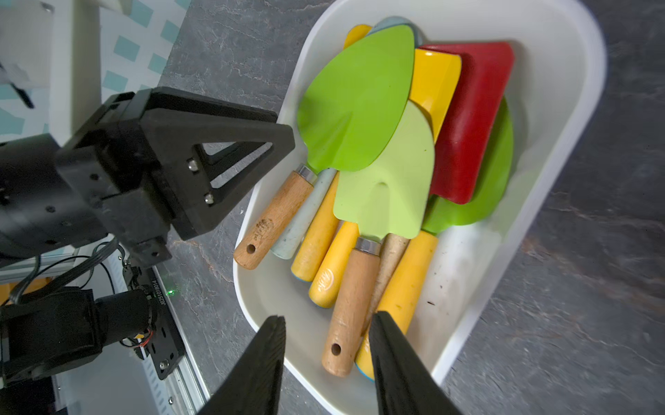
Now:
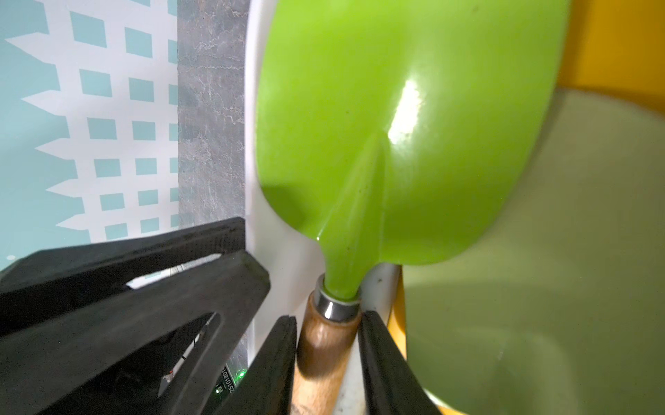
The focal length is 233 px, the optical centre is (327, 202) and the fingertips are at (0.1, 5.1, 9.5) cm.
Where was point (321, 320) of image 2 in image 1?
[299, 178]
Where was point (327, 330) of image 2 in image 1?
[300, 182]
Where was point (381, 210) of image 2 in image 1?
[341, 143]
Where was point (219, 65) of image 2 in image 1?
[239, 29]
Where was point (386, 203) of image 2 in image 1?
[344, 140]
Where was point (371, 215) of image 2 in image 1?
[336, 142]
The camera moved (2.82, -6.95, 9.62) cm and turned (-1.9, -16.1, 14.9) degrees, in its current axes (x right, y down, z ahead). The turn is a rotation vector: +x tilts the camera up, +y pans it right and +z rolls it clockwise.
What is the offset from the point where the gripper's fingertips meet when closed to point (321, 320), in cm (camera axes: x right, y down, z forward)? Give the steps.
Match in image 1: (299, 178)
Lens distortion: small
With the camera's turn undone = (299, 178) rotated by (1.9, 16.1, -14.9) degrees = (358, 170)
Parallax in y = 170 - 320 = -150 px
Pixels from centre = 170 - 202 = -32 px
Depth = (focal length × move down - pixels from centre × move ahead) / parallax = (233 × (-6.95) - (-32) × 9.62) / (-150) = (-1619.35 - (-307.84)) / (-150) = -1311.51 / (-150) = 8.7 cm
Right of the camera ≈ -0.2 cm
Down from the camera ≈ 4.1 cm
Offset = (right, down, depth) - fingertips = (-0.2, 4.1, 8.7) - (0.1, 5.1, 9.5) = (-0.3, -1.0, -0.8) cm
Between the fingers? maybe
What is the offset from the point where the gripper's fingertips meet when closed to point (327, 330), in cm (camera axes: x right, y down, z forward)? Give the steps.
Match in image 1: (300, 182)
Lens distortion: small
With the camera's turn undone = (300, 182) rotated by (1.9, 16.1, -14.9) degrees = (360, 173)
Parallax in y = 173 - 330 = -157 px
Pixels from centre = 173 - 202 = -29 px
Depth = (focal length × move down - pixels from centre × move ahead) / parallax = (233 × (-6.95) - (-29) × 9.62) / (-157) = (-1619.35 - (-278.98)) / (-157) = -1340.37 / (-157) = 8.5 cm
Right of the camera ≈ 0.0 cm
Down from the camera ≈ 4.4 cm
Offset = (right, down, depth) - fingertips = (0.0, 4.4, 8.5) - (0.1, 5.1, 9.5) = (-0.1, -0.7, -1.0) cm
Between the fingers? maybe
